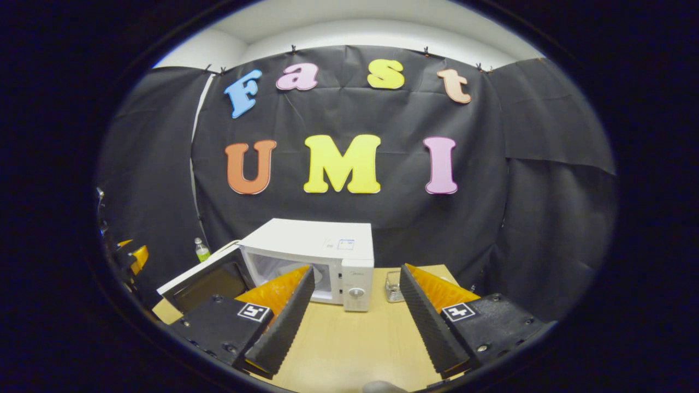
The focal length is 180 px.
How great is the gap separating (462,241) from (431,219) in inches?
9.96

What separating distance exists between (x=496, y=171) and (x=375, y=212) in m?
0.685

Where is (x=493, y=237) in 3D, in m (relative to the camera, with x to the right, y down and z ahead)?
(0.827, 0.240, 0.733)

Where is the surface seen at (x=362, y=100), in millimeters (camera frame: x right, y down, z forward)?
(53, -522, 671)

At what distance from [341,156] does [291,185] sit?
0.266 meters

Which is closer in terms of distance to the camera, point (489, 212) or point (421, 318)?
point (421, 318)

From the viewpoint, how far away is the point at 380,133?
712 mm

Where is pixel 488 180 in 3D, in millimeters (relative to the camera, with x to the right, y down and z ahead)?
(692, -114, 669)

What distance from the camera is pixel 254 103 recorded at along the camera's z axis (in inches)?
25.40

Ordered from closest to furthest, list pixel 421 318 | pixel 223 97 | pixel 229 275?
pixel 421 318 → pixel 229 275 → pixel 223 97

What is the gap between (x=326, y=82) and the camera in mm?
651

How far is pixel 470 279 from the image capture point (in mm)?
826

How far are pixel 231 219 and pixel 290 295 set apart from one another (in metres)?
0.946

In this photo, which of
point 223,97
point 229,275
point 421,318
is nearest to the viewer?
point 421,318

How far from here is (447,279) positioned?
576 millimetres

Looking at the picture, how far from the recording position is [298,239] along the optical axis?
0.508m

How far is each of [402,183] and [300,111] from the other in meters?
0.607

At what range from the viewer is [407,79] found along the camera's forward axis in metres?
0.612

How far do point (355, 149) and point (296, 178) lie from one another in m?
0.301

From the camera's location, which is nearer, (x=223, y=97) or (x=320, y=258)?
(x=320, y=258)

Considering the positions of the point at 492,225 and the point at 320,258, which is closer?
the point at 320,258

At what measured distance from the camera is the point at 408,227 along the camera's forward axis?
2.568 ft

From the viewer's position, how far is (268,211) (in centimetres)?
77.9
